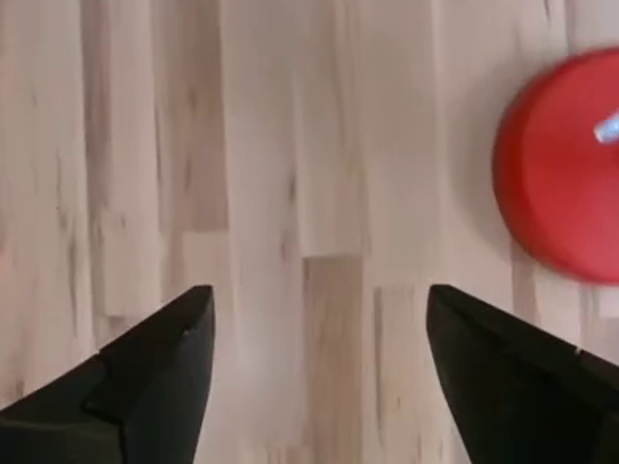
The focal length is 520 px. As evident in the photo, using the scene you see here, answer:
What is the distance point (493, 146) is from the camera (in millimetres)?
337

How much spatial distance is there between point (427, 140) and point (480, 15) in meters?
0.089

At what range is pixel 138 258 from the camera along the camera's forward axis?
31.9 centimetres

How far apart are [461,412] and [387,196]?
245 millimetres

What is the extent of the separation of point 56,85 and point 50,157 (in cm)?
4.6

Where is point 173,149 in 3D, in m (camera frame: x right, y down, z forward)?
(-0.086, -0.052, 0.320)

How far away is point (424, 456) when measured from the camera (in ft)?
1.104

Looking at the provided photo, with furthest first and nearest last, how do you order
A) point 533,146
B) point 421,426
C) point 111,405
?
point 421,426, point 533,146, point 111,405

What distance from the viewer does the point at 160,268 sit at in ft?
1.050

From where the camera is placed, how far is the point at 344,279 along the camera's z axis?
0.330 metres

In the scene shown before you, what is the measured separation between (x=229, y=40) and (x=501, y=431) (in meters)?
0.295

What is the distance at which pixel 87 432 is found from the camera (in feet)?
0.162

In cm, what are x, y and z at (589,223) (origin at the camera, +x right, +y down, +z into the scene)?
(16.6, -0.5, 31.6)

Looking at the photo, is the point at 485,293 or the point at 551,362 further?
the point at 485,293

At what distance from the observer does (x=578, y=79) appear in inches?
12.35

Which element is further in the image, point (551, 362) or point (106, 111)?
point (106, 111)

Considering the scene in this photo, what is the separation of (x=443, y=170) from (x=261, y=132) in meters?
0.119

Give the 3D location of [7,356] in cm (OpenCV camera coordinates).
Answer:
(-18.9, 7.7, 31.2)

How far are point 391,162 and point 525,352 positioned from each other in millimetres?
263

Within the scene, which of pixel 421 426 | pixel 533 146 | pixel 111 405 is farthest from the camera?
pixel 421 426

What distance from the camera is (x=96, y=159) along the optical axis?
31.5 centimetres

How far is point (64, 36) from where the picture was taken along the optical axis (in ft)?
1.024

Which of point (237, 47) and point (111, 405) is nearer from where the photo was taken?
point (111, 405)
